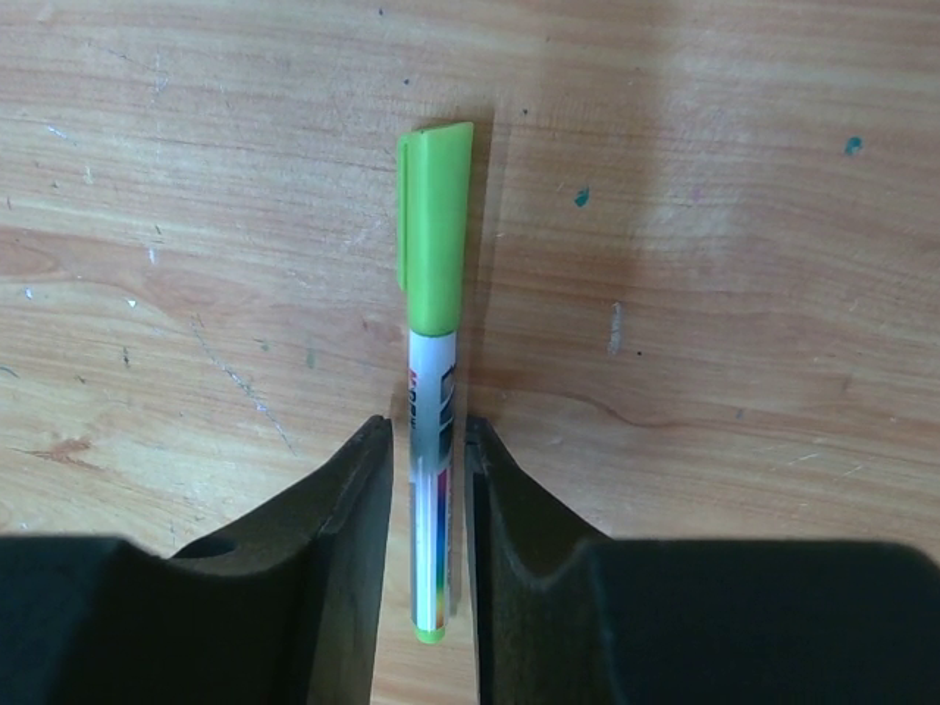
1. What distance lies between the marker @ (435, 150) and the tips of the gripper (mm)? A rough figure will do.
66
